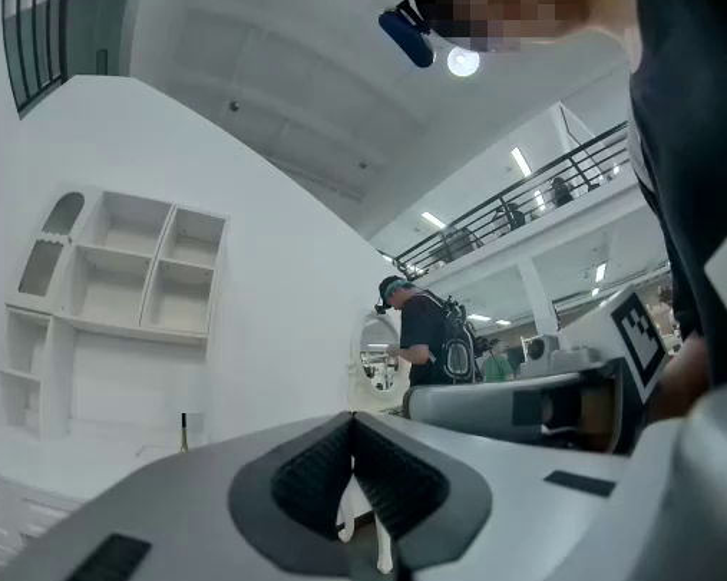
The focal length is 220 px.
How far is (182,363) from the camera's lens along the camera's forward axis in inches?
32.04

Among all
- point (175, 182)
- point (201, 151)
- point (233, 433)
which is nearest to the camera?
point (233, 433)

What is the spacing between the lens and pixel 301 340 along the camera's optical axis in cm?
126.7

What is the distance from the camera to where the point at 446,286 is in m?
4.167

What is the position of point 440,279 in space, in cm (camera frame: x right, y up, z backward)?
(154.9, 23.6, -421.5)

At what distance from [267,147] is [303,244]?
14.932 ft

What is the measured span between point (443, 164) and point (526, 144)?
215.0 centimetres

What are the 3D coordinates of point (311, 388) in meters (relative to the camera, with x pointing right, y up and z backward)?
(-0.305, -0.584, -1.192)

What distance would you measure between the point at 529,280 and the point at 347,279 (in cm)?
289.7

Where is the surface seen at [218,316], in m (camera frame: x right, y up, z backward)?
(-0.774, -0.133, -1.010)

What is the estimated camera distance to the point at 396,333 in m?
1.805

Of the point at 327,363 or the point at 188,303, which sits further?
the point at 327,363

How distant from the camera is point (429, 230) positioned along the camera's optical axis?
233.24 inches

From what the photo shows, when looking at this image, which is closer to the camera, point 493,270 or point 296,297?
point 296,297

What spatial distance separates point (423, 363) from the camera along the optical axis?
1.048 meters

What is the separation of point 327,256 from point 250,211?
0.661 m

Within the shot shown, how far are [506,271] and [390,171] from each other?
382.9 cm

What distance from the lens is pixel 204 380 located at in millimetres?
655

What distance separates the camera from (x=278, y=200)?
1.564 m

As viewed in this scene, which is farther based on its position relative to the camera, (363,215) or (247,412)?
(363,215)

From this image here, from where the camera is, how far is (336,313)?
4.967ft

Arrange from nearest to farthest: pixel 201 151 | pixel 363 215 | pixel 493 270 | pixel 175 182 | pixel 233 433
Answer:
pixel 233 433 < pixel 175 182 < pixel 201 151 < pixel 493 270 < pixel 363 215

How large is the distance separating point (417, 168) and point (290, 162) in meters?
3.195
